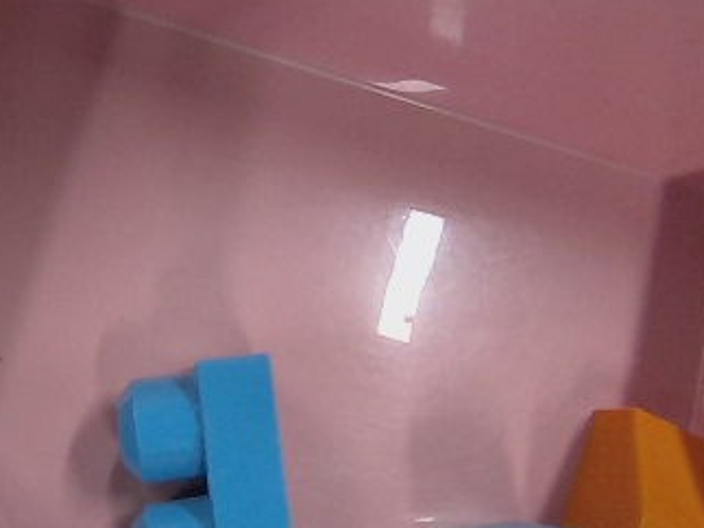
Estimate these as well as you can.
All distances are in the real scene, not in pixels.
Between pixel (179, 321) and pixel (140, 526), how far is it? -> Approximately 5.9 cm.
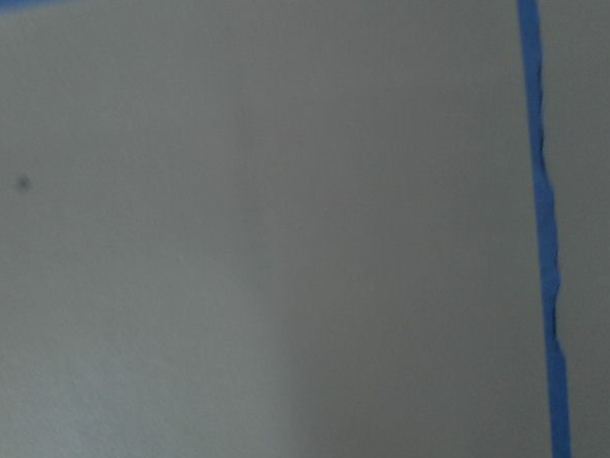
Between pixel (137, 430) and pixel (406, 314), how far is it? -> Approximately 17.7 cm.
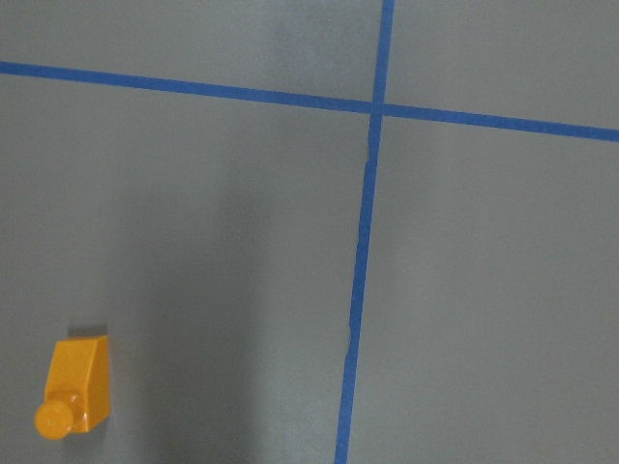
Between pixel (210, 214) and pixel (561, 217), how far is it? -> Approximately 29.3 cm.
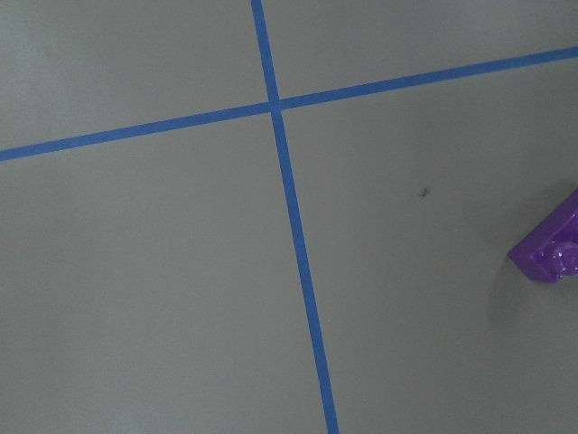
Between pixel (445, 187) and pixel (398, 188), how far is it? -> Approximately 4.3 cm.
